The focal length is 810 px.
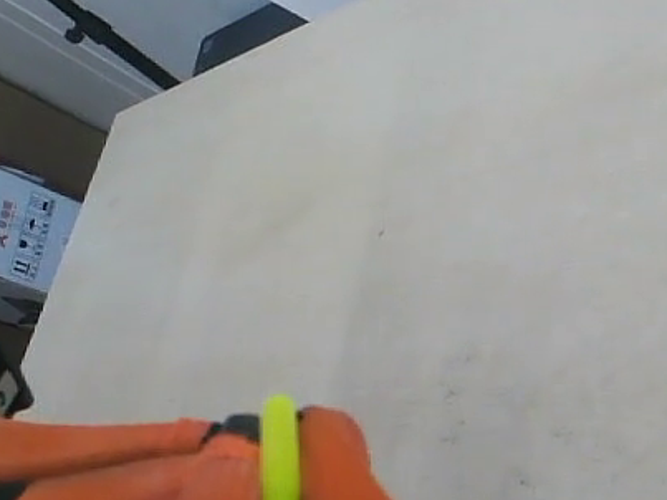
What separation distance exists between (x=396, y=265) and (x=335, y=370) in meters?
0.070

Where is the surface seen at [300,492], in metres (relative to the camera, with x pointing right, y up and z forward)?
(-0.004, -0.027, 0.091)

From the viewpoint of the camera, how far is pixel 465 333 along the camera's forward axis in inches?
16.46

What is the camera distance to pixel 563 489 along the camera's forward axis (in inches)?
13.86

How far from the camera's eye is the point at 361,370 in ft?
1.499

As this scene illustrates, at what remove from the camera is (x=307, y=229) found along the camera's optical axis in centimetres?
54.5

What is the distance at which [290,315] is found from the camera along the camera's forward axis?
520 millimetres

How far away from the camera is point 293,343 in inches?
20.00

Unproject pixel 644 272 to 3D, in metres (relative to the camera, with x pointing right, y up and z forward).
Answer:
(0.136, -0.010, 0.368)

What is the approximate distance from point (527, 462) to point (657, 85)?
188mm

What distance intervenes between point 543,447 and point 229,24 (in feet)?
2.980

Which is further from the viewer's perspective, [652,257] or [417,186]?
[417,186]

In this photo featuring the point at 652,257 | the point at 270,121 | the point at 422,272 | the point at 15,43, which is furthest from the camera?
the point at 15,43

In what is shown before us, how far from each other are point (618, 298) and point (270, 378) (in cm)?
22.3

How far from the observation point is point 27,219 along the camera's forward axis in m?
1.294

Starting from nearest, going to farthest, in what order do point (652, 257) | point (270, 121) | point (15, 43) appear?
point (652, 257) → point (270, 121) → point (15, 43)

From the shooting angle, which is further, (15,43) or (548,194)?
(15,43)

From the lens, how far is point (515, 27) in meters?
0.481

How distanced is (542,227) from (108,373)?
392 mm

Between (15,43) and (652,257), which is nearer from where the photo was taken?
(652,257)

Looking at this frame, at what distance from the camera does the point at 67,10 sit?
904 mm

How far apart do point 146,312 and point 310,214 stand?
186 mm

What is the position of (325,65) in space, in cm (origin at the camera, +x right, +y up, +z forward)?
(-0.6, 13.6, 60.4)
